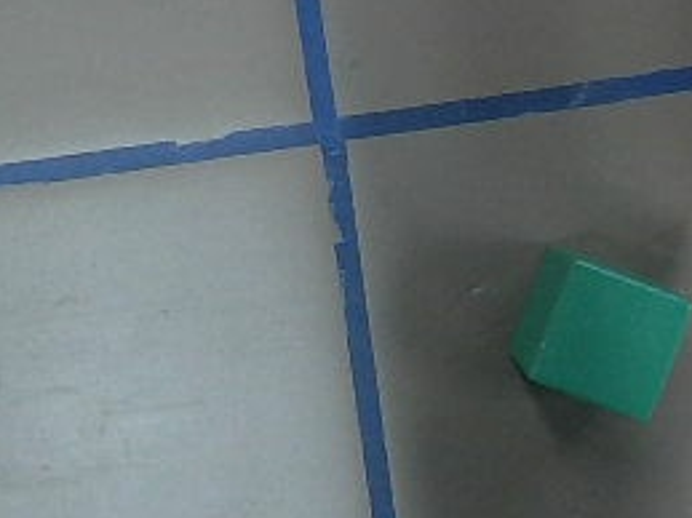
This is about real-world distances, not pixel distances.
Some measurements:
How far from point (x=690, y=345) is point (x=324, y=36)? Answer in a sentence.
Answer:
Measured point to point, point (x=324, y=36) and point (x=690, y=345) are 20.0 centimeters apart.
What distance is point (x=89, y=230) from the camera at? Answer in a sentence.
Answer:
From the viewpoint of this photo, point (x=89, y=230) is 51.2 centimeters away.
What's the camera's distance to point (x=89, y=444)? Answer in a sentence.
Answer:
In camera coordinates, point (x=89, y=444) has a depth of 52.9 centimeters.
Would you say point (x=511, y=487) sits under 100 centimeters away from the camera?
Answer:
yep
